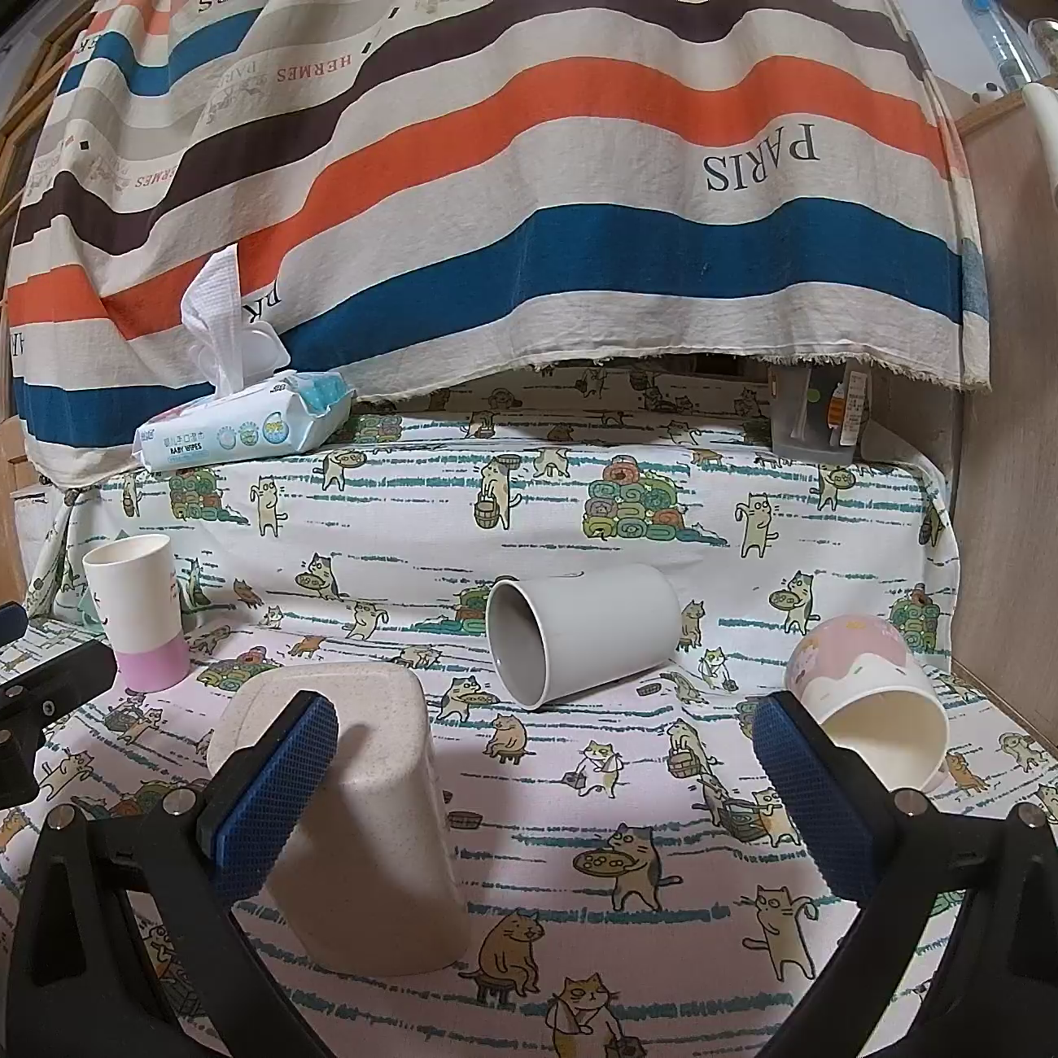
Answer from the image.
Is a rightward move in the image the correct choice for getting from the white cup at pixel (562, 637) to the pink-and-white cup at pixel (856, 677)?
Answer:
yes
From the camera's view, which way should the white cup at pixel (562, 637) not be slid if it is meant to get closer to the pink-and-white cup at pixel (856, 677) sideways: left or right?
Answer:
left
